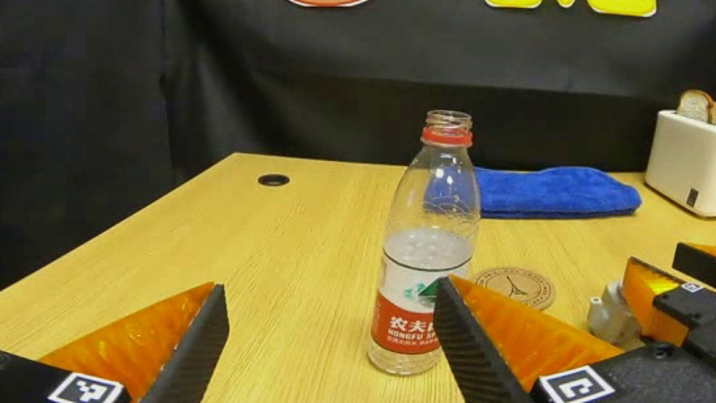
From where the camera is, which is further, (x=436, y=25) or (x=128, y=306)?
(x=436, y=25)

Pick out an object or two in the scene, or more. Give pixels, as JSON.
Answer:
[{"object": "water bottle", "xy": [423, 246]}]

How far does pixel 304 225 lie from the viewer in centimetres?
53.7

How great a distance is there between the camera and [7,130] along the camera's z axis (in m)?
0.561

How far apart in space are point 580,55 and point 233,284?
0.675 meters

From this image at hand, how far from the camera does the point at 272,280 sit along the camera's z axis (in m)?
0.405

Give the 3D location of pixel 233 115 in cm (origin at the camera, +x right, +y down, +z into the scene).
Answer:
(-26.7, -20.2, 84.7)

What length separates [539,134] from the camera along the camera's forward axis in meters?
0.705

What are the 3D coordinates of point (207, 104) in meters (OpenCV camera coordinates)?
(-0.326, -0.231, 0.837)

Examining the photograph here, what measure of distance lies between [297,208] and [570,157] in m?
0.511

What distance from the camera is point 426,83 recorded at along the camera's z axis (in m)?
0.706

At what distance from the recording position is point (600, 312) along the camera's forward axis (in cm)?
27.4

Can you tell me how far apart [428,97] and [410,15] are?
174mm

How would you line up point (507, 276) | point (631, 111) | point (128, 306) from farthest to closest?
point (631, 111)
point (507, 276)
point (128, 306)

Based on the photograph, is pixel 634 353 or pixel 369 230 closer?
pixel 634 353

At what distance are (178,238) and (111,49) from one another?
0.510 m

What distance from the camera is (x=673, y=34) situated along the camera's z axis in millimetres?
556

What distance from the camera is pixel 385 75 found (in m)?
0.717
